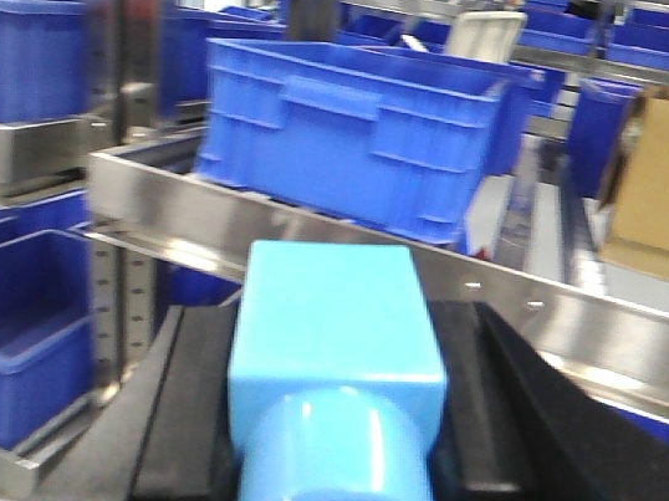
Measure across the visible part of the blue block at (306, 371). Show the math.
Actual span ≈ 3.0 cm
Edge pixels: (229, 371), (444, 371)
Span in the image = 444 − 229 = 215 px
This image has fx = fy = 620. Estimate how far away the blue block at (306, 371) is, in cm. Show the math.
Distance = focal length × actual span ÷ span in the image = 620 × 3.0 ÷ 215 = 8.7 cm
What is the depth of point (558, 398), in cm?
8.5
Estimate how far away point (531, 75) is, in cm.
92.5
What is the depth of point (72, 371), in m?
1.054
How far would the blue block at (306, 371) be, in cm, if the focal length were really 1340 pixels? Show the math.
Distance = focal length × actual span ÷ span in the image = 1340 × 3.0 ÷ 215 = 18.7 cm
